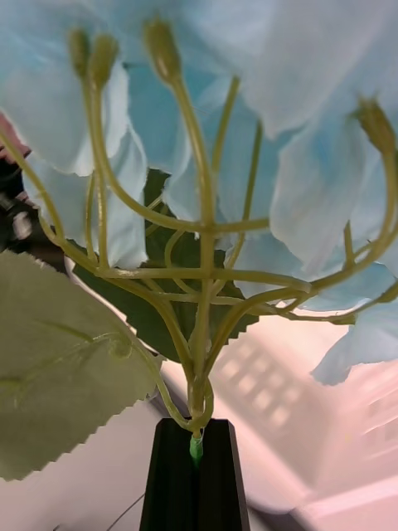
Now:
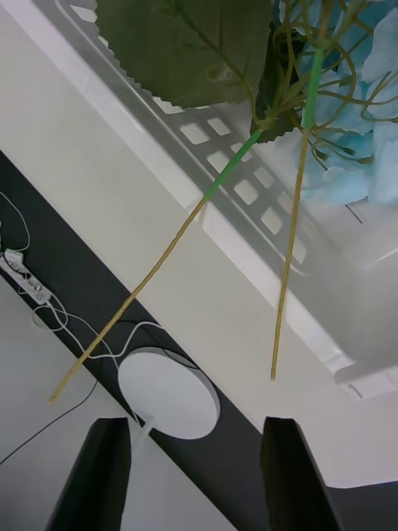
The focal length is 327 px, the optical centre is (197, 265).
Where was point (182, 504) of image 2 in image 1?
out of view
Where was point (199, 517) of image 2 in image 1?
out of view
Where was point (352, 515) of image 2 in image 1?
out of view
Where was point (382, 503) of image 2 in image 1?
out of view
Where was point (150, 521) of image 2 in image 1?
out of view
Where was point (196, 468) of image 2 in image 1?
out of view
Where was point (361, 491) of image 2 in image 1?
out of view
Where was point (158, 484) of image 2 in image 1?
out of view
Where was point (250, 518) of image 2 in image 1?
out of view
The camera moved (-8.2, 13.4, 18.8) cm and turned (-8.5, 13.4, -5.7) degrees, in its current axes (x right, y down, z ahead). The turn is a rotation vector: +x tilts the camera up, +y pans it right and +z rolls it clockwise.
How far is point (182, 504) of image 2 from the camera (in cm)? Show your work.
Same point in image 1: out of view, so can't triangulate
Estimated depth ≈ 172.1 cm
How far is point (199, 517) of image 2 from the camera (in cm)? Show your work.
Same point in image 1: out of view, so can't triangulate
Estimated depth ≈ 175.3 cm
